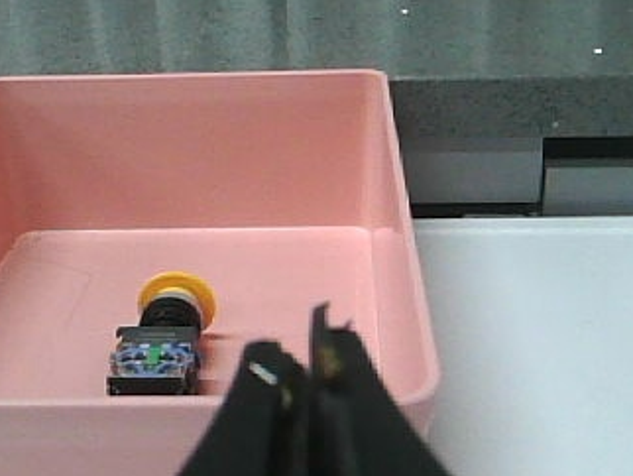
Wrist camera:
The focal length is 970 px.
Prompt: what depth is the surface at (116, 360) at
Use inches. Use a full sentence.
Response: In this image, the depth of the surface at (116, 360) is roughly 16.6 inches.

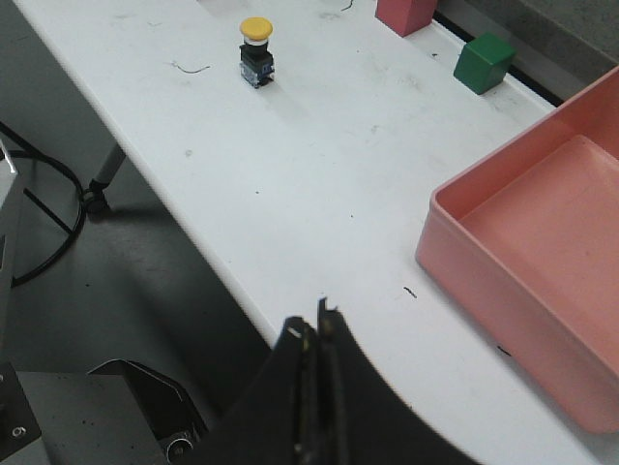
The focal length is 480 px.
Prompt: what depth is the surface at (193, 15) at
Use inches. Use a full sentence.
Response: In this image, the depth of the surface at (193, 15) is roughly 26.4 inches.

